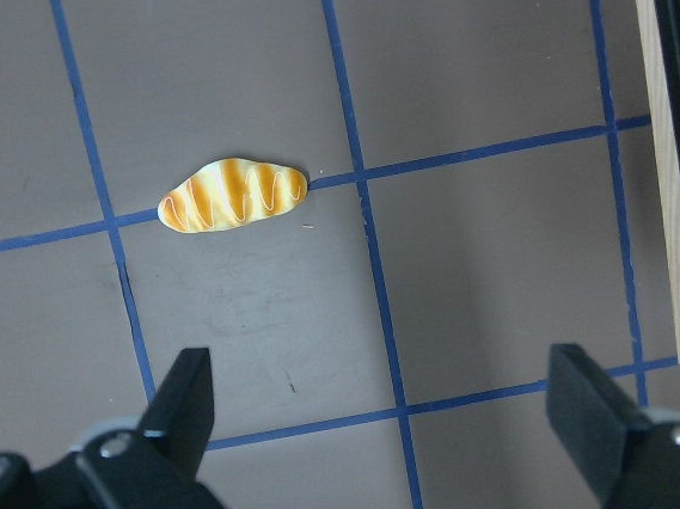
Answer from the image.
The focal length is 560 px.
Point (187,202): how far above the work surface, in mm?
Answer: Its height is 26 millimetres.
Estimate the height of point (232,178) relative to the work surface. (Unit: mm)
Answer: It's 25 millimetres up.
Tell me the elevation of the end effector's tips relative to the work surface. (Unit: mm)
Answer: The tips are 376 millimetres up.
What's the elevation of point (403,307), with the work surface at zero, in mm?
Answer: Its height is 0 millimetres.
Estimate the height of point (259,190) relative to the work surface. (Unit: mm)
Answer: It's 25 millimetres up.
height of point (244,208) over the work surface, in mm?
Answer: It's 26 millimetres up.
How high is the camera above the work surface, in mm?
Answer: It's 529 millimetres up.
